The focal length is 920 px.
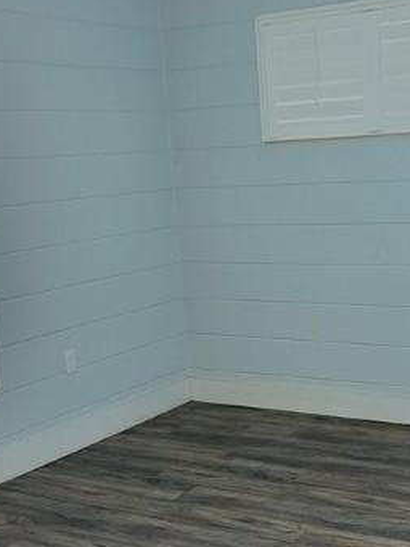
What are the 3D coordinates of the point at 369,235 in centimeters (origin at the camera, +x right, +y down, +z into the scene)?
(85, -19, 473)

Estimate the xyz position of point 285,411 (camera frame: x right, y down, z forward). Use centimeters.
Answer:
(45, 77, 511)

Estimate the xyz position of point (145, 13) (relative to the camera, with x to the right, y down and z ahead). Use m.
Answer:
(-0.31, -1.39, 5.23)

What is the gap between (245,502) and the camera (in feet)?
12.5

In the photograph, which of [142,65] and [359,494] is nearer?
[359,494]

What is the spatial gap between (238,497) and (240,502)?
0.06 m

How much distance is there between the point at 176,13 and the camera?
17.3ft

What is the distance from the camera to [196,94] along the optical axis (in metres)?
5.26

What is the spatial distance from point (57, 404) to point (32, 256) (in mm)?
741

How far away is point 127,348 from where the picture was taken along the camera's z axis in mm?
5046

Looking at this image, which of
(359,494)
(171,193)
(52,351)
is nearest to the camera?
(359,494)

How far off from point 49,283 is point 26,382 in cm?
49

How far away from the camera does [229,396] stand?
5.34 m

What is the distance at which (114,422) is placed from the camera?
16.2ft

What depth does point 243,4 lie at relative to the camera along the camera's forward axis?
5016 millimetres

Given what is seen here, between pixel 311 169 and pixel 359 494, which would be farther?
pixel 311 169

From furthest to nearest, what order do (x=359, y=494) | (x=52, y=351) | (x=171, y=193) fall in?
(x=171, y=193) → (x=52, y=351) → (x=359, y=494)

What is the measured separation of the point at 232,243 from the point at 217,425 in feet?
3.37

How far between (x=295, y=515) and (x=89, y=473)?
1167mm

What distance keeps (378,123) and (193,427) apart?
187 cm

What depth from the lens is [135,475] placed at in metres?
4.27

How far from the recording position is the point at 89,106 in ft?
15.9

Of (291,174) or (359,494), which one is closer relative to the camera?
(359,494)
